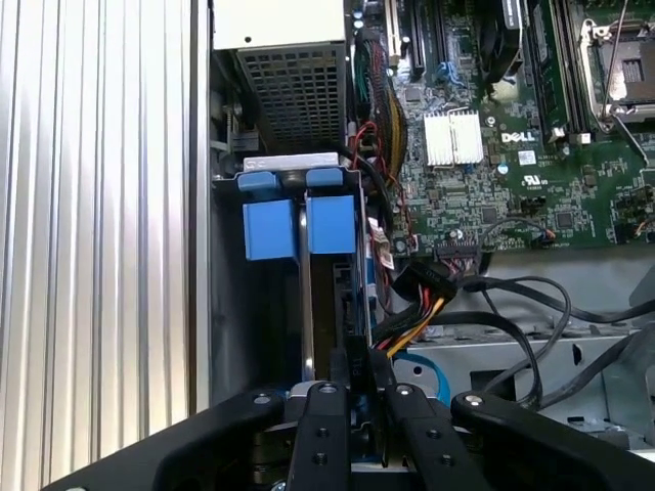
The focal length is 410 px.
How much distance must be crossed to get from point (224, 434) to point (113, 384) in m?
0.297

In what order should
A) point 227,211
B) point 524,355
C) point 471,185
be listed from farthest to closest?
point 471,185
point 524,355
point 227,211

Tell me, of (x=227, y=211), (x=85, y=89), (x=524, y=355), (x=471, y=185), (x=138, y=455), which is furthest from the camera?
(x=85, y=89)

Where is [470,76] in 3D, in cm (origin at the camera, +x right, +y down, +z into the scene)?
(11.9, -14.6, 33.8)

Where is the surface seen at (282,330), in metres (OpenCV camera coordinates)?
(-0.035, 0.063, 0.314)

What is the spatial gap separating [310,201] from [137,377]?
0.252 m

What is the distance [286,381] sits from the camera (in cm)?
30.3

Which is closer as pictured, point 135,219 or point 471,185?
point 471,185

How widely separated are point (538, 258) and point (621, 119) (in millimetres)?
129

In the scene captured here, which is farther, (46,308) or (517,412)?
(46,308)

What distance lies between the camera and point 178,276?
1.142 ft

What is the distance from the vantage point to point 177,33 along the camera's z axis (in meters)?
0.381

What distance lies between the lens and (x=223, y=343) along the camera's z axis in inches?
8.06

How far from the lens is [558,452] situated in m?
0.087

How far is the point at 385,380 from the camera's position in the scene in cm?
12.9

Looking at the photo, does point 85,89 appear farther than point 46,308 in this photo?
Yes

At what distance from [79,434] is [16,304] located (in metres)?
0.127

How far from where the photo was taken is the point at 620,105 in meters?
0.326

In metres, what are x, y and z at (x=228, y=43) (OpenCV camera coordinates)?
(-0.047, -0.098, 0.189)

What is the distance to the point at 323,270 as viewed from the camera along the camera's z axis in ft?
0.614

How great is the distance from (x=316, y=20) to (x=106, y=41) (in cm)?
29.5

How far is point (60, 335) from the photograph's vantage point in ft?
1.133

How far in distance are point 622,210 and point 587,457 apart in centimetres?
30.5
